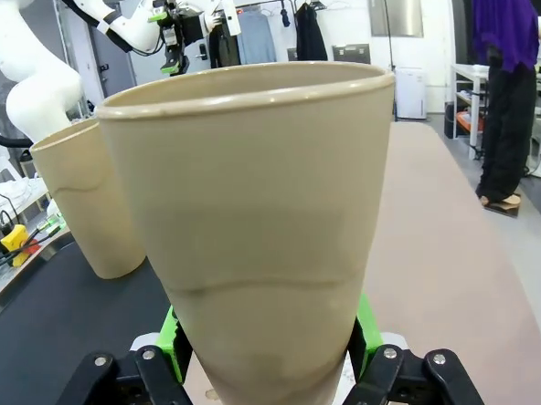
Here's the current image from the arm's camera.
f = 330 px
(1) Point (227, 45) — depth in mm?
Solution: Its depth is about 3288mm.
(2) Distance of point (256, 306) from the lens in mm?
Solution: Looks like 81mm.
(3) From the viewpoint of this shot, is point (133, 9) under 6000mm away? Answer yes or no.
Solution: Yes.
(4) Is the camera more than 100mm away from point (98, 212)? Answer yes or no.
Solution: Yes.
(5) What is the depth value of point (420, 204) in mm?
Solution: Close to 363mm.
(6) I'm trying to tell which is farther from the camera, point (420, 30) or point (170, 220).
Solution: Point (420, 30) is deeper.
(7) If you stretched a string from point (256, 306) straight to point (98, 212), how long would it be in mm?
Solution: Close to 253mm.
